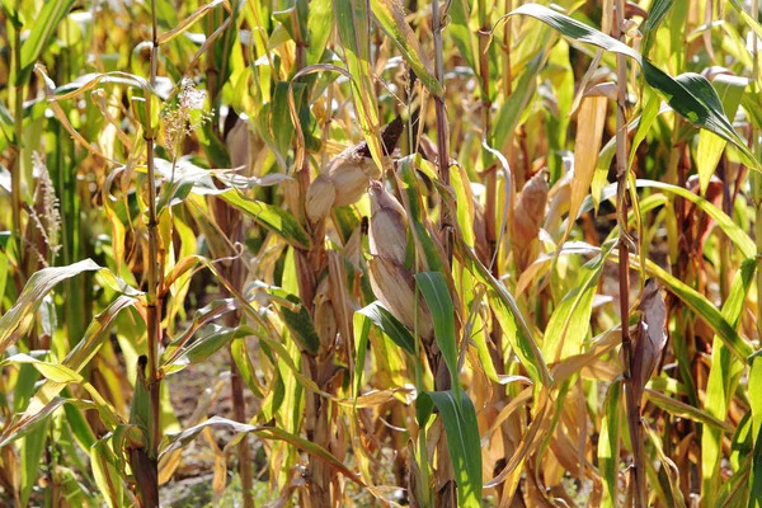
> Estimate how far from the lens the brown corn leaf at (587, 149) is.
2.82 m.
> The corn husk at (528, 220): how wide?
0.06 m.
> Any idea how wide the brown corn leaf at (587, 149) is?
0.05 m.
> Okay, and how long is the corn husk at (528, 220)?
0.23 m.
